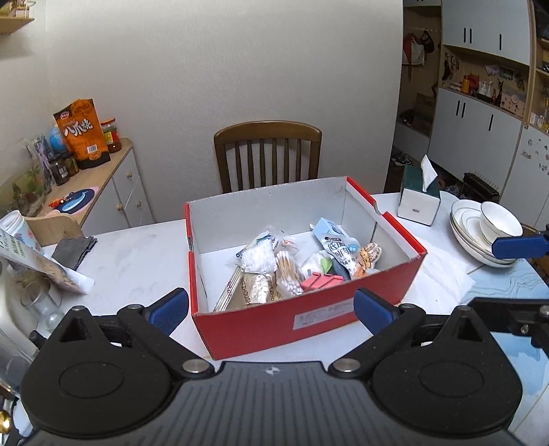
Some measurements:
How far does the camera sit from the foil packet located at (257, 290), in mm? 327
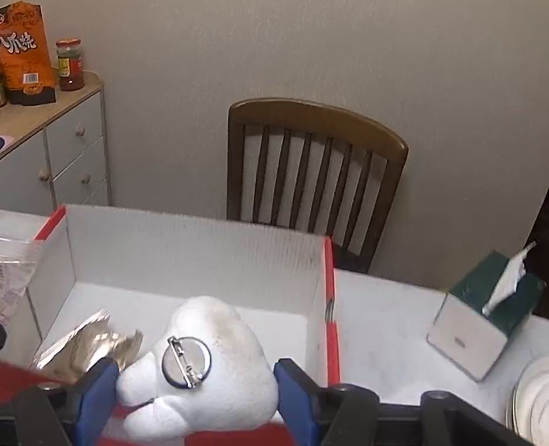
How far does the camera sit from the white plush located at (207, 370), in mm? 127
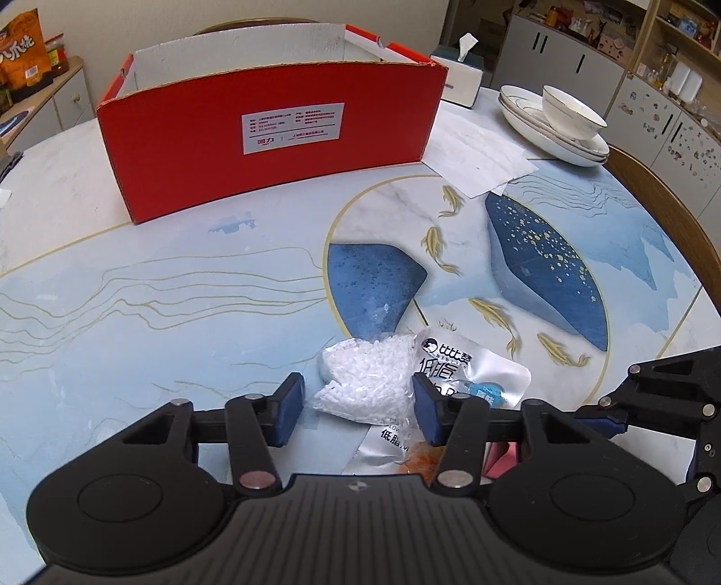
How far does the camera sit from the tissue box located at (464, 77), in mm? 416
